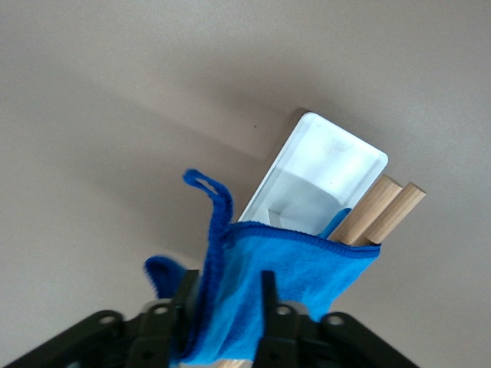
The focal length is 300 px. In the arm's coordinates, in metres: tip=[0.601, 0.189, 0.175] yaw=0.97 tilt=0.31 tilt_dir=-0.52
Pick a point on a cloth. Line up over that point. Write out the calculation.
Cloth: pixel (314, 267)
Spot straight below the gripper: (229, 299)
Gap right in the picture ≈ 0.054 m
Gap up in the picture ≈ -0.002 m
Picture right, in the arm's axes = (cos(yaw), sin(yaw)) = (cos(0.97), sin(0.97)) = (0.565, 0.825)
Picture up, in the arm's axes = (-sin(yaw), cos(yaw)) = (-0.825, 0.565)
Move = gap right * picture right + gap up * picture up = 0.054 * (0.565, 0.825) + (-0.002) * (-0.825, 0.565) = (0.032, 0.043) m
Goal = tip + move = (0.601, 0.189) + (0.032, 0.043) = (0.633, 0.232) m
Distance to move = sqrt(0.032^2 + 0.043^2) = 0.054 m
Lined up to begin with (within 0.02 m)? 0.054 >= 0.02, so no
